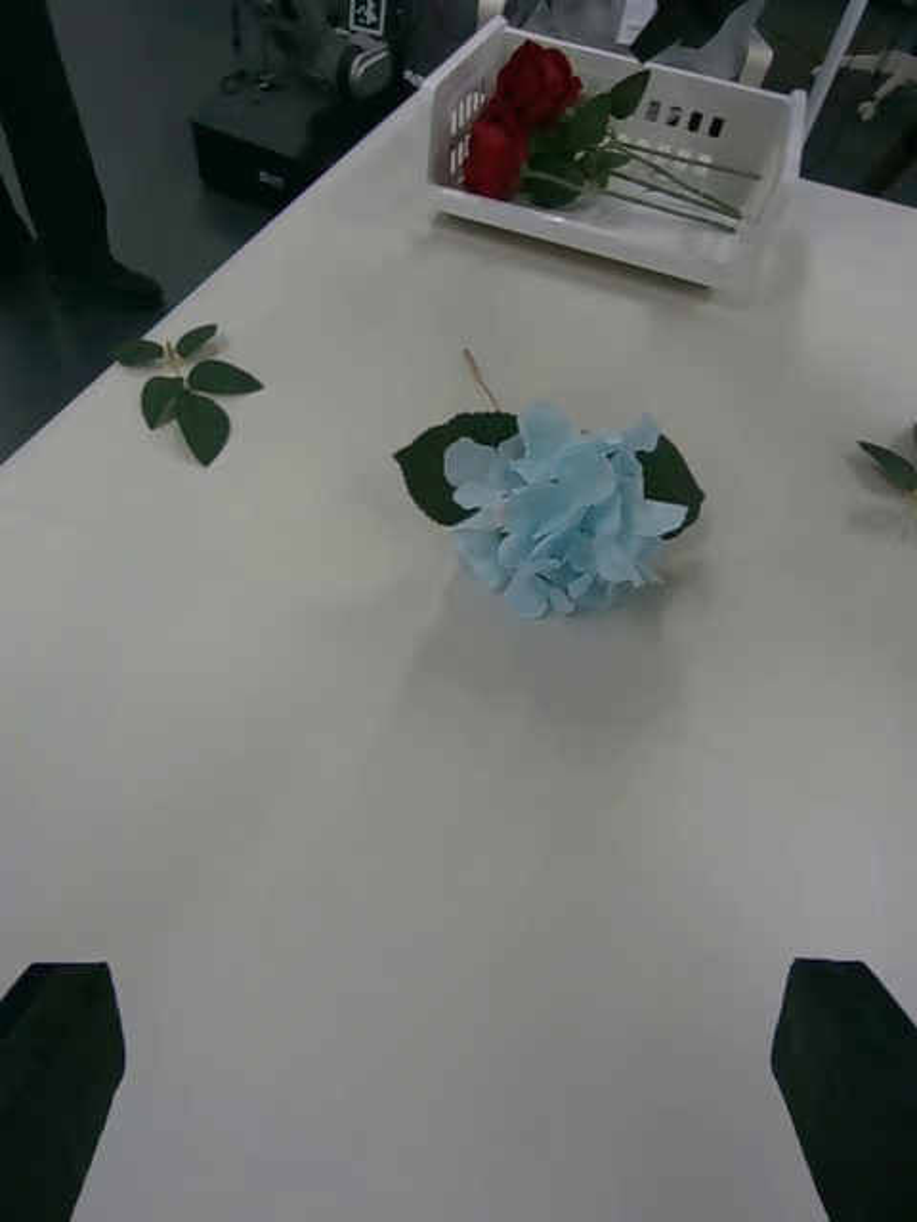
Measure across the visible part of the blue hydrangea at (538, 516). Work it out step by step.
Real size: about 12.8 cm
Edges: (456, 546), (643, 480)
Size in the image = sqrt((643 - 456)^2 + (546 - 480)^2) = 198 px
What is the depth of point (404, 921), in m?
0.376
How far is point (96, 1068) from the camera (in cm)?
9.6
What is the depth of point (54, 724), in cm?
41.8
